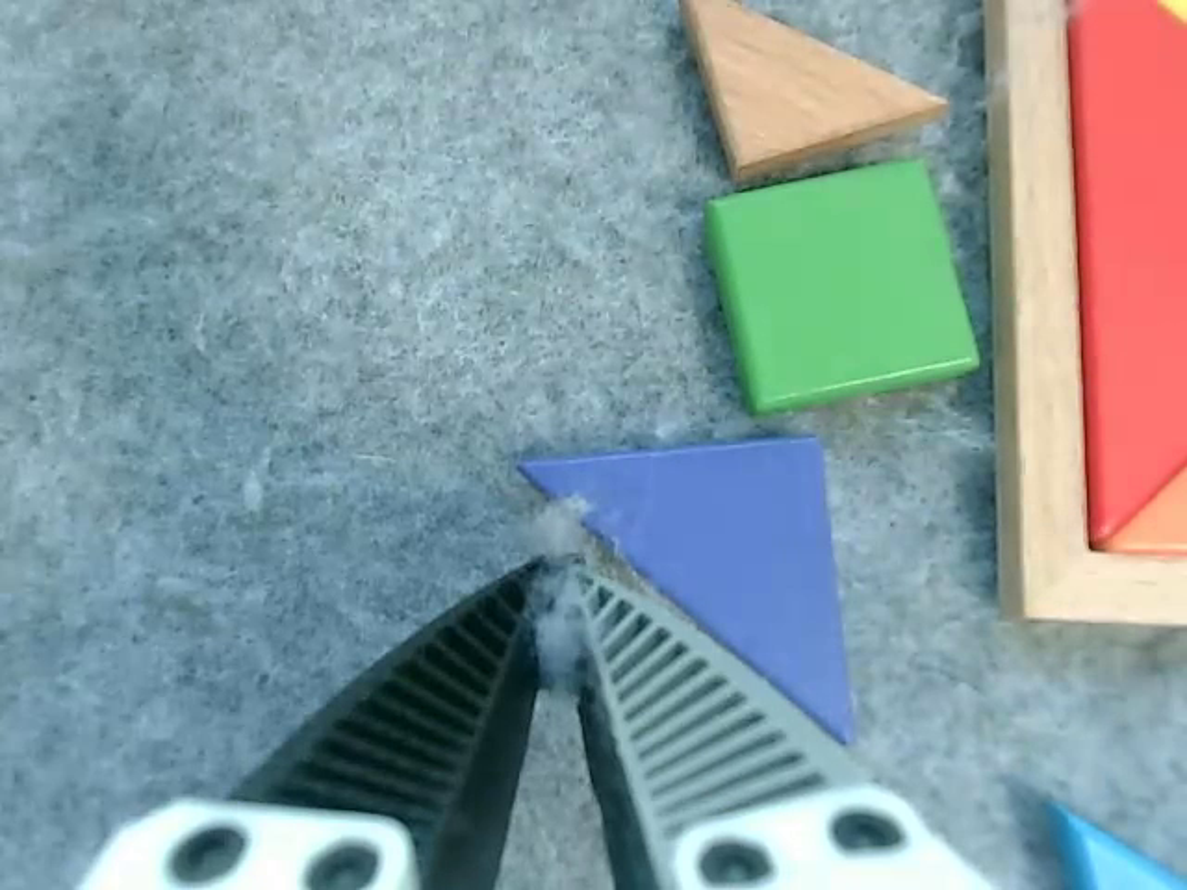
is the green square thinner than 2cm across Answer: no
